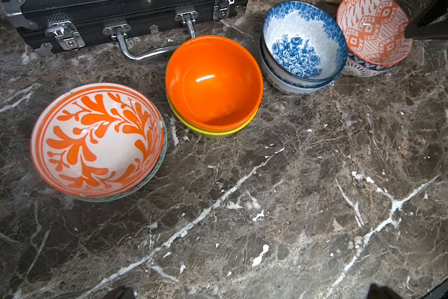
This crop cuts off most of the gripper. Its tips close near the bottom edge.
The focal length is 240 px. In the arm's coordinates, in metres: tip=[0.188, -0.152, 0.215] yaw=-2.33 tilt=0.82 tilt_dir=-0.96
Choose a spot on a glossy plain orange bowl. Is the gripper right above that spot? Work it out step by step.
Glossy plain orange bowl: pixel (214, 81)
Spot straight below the gripper: (214, 266)
Error right in the picture: about -0.012 m
Error up in the picture: about 0.209 m
Picture right, in the arm's axes = (cos(yaw), sin(yaw)) = (cos(-2.33), sin(-2.33)) = (-0.688, -0.725)
Picture up, in the arm's axes = (-sin(yaw), cos(yaw)) = (0.725, -0.688)
Move = error right * picture right + error up * picture up = -0.012 * (-0.688, -0.725) + 0.209 * (0.725, -0.688) = (0.160, -0.135) m
Target = tip + move = (0.188, -0.152) + (0.160, -0.135) = (0.348, -0.287) m
Distance to move = sqrt(0.160^2 + (-0.135)^2) = 0.209 m
Lined up (within 0.02 m)? 0.209 >= 0.02, so no
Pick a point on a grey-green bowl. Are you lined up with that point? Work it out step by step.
Grey-green bowl: pixel (159, 163)
Spot straight below the gripper: (214, 266)
Error right in the picture: about -0.063 m
Error up in the picture: about 0.093 m
Picture right, in the arm's axes = (cos(yaw), sin(yaw)) = (cos(-2.33), sin(-2.33)) = (-0.688, -0.725)
Picture up, in the arm's axes = (-sin(yaw), cos(yaw)) = (0.725, -0.688)
Move = error right * picture right + error up * picture up = -0.063 * (-0.688, -0.725) + 0.093 * (0.725, -0.688) = (0.111, -0.018) m
Target = tip + move = (0.188, -0.152) + (0.111, -0.018) = (0.299, -0.170) m
Distance to move = sqrt(0.111^2 + (-0.018)^2) = 0.112 m
Lined up (within 0.02 m)? 0.112 >= 0.02, so no
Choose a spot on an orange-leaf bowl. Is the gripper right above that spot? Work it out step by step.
Orange-leaf bowl: pixel (99, 138)
Spot straight below the gripper: (214, 266)
Error right in the picture: about -0.135 m
Error up in the picture: about 0.128 m
Picture right, in the arm's axes = (cos(yaw), sin(yaw)) = (cos(-2.33), sin(-2.33)) = (-0.688, -0.725)
Picture up, in the arm's axes = (-sin(yaw), cos(yaw)) = (0.725, -0.688)
Move = error right * picture right + error up * picture up = -0.135 * (-0.688, -0.725) + 0.128 * (0.725, -0.688) = (0.186, 0.010) m
Target = tip + move = (0.188, -0.152) + (0.186, 0.010) = (0.374, -0.142) m
Distance to move = sqrt(0.186^2 + 0.010^2) = 0.186 m
Lined up (within 0.02 m)? 0.186 >= 0.02, so no
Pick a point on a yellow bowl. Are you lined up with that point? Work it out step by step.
Yellow bowl: pixel (210, 133)
Spot straight below the gripper: (214, 266)
Error right in the picture: about -0.014 m
Error up in the picture: about 0.132 m
Picture right, in the arm's axes = (cos(yaw), sin(yaw)) = (cos(-2.33), sin(-2.33)) = (-0.688, -0.725)
Picture up, in the arm's axes = (-sin(yaw), cos(yaw)) = (0.725, -0.688)
Move = error right * picture right + error up * picture up = -0.014 * (-0.688, -0.725) + 0.132 * (0.725, -0.688) = (0.105, -0.081) m
Target = tip + move = (0.188, -0.152) + (0.105, -0.081) = (0.293, -0.233) m
Distance to move = sqrt(0.105^2 + (-0.081)^2) = 0.133 m
Lined up (within 0.02 m)? 0.133 >= 0.02, so no
